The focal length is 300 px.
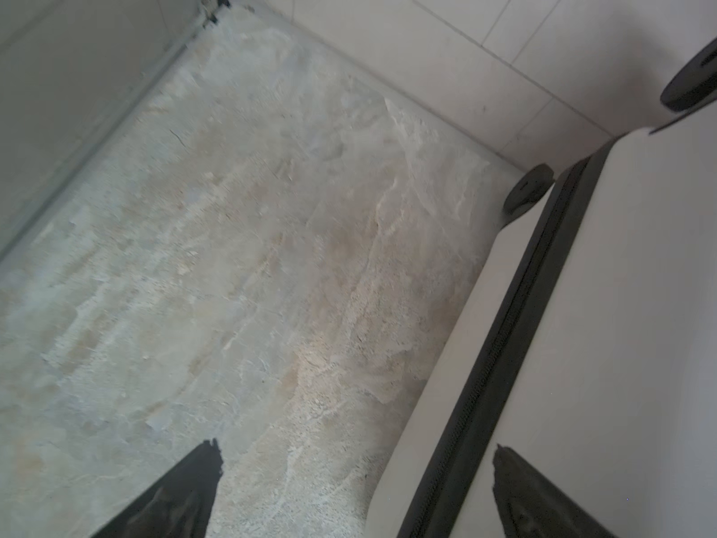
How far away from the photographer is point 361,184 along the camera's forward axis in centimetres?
32.8

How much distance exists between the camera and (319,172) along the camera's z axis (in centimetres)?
31.7

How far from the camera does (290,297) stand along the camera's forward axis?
0.272 meters

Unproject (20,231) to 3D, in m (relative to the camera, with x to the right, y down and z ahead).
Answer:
(-0.268, -0.028, 0.237)

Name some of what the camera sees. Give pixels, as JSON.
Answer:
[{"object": "black zipper band", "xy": [498, 335]}]

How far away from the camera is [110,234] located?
247 mm

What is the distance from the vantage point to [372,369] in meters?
0.273

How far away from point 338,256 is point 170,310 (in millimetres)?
150

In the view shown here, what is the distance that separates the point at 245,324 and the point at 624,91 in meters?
0.446

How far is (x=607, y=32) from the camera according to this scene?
301 mm

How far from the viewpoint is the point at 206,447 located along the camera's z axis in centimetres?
8.7

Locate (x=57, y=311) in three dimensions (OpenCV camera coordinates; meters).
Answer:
(-0.226, 0.030, 0.222)

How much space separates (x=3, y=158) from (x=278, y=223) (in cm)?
21.5

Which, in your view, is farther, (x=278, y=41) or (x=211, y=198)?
(x=278, y=41)

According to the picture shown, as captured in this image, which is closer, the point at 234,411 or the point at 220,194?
the point at 234,411

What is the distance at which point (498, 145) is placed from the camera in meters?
0.419

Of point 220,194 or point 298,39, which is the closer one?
point 220,194

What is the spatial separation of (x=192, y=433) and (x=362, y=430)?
0.135 meters
